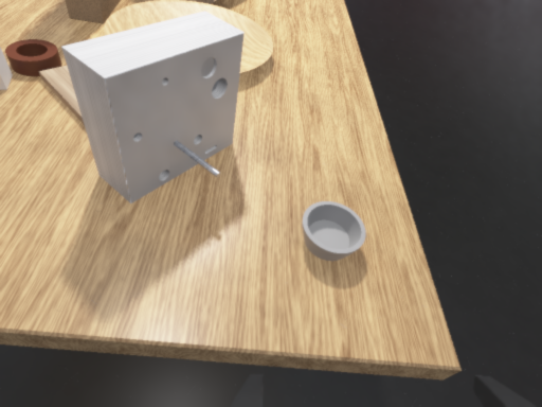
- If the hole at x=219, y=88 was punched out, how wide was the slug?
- 2.0 centimeters
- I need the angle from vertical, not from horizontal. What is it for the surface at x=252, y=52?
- 70 deg
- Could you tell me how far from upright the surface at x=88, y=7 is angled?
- 0 deg
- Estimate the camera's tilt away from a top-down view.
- 42 deg
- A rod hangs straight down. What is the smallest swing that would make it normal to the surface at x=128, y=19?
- 22 deg
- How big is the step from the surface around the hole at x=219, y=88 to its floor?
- 1.1 centimeters
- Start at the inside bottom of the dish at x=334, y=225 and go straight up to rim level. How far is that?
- 1.7 centimeters
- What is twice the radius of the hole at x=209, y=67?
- 1.8 centimeters
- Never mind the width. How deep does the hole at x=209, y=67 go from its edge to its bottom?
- 0.3 centimeters
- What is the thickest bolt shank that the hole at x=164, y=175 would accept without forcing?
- 1.2 centimeters
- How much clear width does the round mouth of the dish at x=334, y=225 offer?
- 4.9 centimeters
